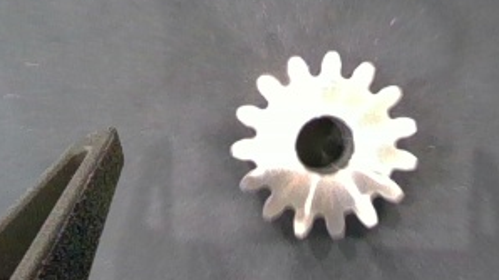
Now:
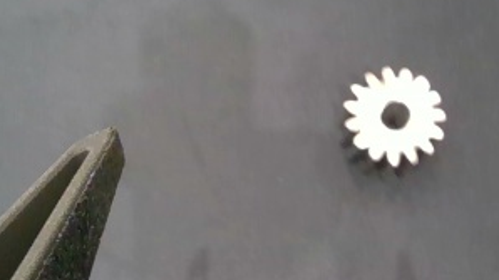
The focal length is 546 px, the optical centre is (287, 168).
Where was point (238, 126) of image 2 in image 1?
hidden
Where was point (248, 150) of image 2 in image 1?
hidden
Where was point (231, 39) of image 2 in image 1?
[21, 34]
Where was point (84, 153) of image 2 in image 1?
on the gripper
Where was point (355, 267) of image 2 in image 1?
out of view
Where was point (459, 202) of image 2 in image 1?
[459, 231]
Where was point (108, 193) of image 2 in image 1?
on the gripper
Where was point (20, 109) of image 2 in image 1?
out of view
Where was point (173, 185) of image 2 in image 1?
out of view
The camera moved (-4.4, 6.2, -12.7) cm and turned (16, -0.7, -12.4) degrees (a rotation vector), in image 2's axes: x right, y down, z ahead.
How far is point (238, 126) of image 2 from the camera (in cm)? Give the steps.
In image 1: hidden, so can't triangulate
Estimated depth ~ 29.5 cm
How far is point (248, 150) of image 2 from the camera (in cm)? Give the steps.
In image 1: hidden, so can't triangulate
Estimated depth ~ 29.2 cm
